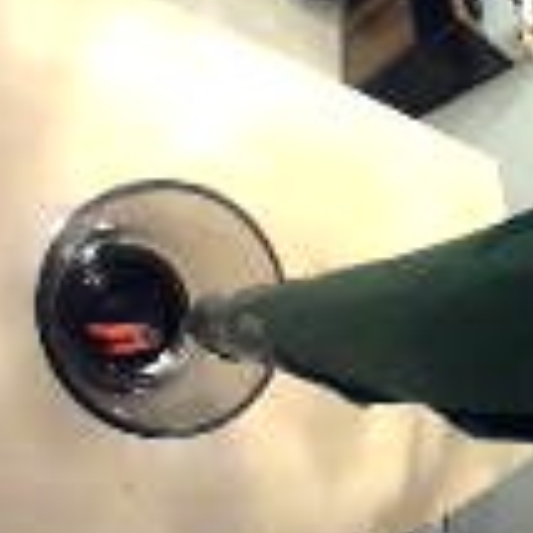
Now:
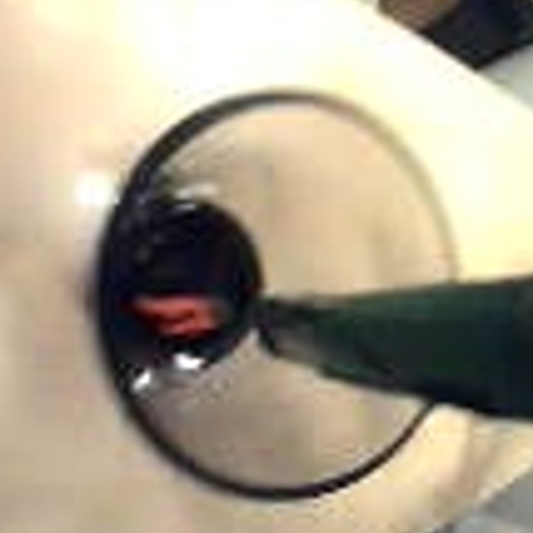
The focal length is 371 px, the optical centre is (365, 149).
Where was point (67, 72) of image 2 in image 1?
[32, 137]
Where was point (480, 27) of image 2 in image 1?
[437, 66]
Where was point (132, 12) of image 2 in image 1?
[86, 83]
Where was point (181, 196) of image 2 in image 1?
[122, 243]
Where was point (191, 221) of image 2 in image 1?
[130, 263]
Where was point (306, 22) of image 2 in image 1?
[243, 83]
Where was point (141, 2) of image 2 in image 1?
[95, 73]
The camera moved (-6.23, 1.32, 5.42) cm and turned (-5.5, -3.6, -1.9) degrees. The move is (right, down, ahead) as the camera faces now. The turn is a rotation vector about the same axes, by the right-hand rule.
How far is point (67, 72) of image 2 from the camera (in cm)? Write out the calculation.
Same point in image 1: (32, 137)
Lens distortion: too large to triangulate
Depth by eye ≈ 26.0 cm
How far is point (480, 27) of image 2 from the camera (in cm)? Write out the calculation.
Same point in image 1: (437, 66)
Lens distortion: too large to triangulate
Depth by eye ≈ 150.1 cm
